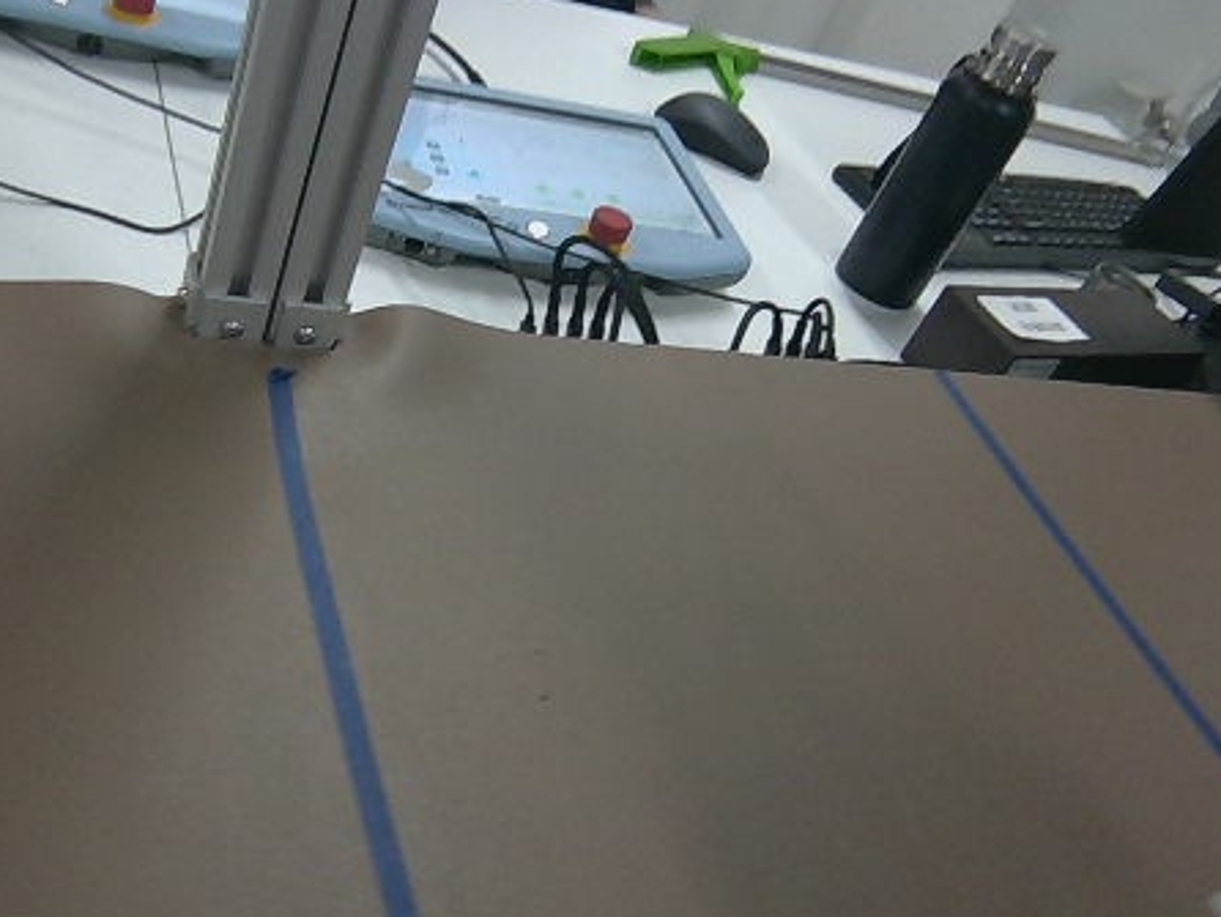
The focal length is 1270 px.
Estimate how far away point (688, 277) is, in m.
0.888
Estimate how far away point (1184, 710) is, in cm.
58.1
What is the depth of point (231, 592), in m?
0.449
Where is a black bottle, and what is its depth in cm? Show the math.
Pixel: (978, 119)
Opposite edges: (861, 295), (1030, 36)
Size in pixels = sqrt((1030 - 861)**2 + (295 - 36)**2) = 309 px
Actual size ~ 22.2 cm
Distance = focal length * actual size / size in pixels = 1270 * 22.2 / 309 = 91.2 cm
